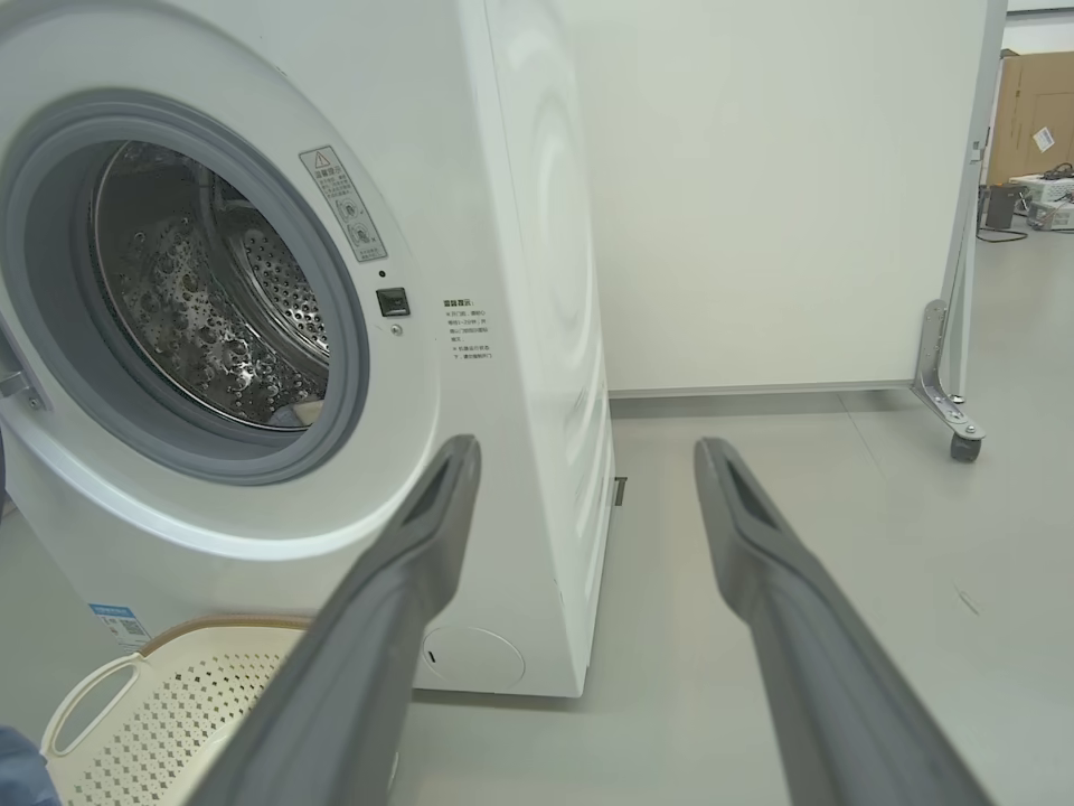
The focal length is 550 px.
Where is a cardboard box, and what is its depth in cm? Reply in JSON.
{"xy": [1040, 111], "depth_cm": 215.8}
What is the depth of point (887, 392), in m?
1.137
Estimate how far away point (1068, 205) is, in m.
2.098
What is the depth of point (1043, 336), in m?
1.282
